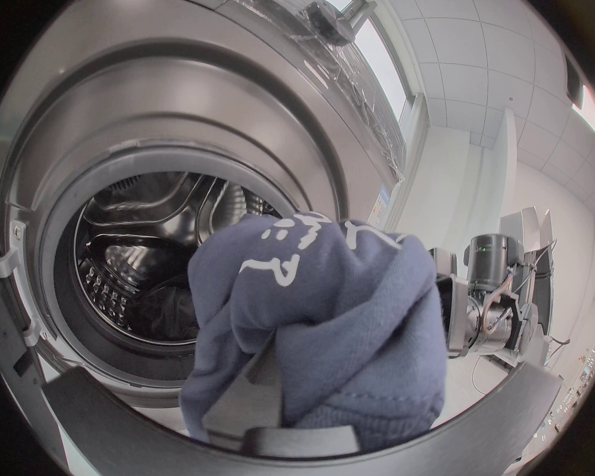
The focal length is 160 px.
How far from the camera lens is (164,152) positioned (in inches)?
3.07

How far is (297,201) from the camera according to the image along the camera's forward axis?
0.17 m

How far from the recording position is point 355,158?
18.6cm

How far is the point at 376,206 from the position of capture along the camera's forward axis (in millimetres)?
271

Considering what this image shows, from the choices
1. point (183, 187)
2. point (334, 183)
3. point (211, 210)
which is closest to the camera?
point (334, 183)

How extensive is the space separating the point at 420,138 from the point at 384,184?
245.7cm

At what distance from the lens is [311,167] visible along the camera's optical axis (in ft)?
0.53

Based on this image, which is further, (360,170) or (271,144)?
(360,170)

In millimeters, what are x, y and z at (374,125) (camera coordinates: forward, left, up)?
(173, -100, 147)

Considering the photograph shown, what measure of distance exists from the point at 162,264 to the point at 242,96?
41.0cm

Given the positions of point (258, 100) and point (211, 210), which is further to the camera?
point (211, 210)

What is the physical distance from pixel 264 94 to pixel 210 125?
5.0cm

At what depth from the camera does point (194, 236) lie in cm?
36.1

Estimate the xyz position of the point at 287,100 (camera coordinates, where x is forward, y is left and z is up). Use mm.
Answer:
(112, 9, 117)

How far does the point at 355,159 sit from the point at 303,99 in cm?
10.1

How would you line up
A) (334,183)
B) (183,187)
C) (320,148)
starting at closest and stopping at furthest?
(320,148)
(334,183)
(183,187)

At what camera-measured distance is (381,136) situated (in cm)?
19.0

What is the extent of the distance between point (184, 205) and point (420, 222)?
2523mm

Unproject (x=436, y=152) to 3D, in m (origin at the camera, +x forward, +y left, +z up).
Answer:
(1.779, -2.081, 1.289)

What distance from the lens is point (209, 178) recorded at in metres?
0.34

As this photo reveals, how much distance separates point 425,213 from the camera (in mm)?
1868

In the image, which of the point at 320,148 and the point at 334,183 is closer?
the point at 320,148

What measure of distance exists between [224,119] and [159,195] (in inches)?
11.88
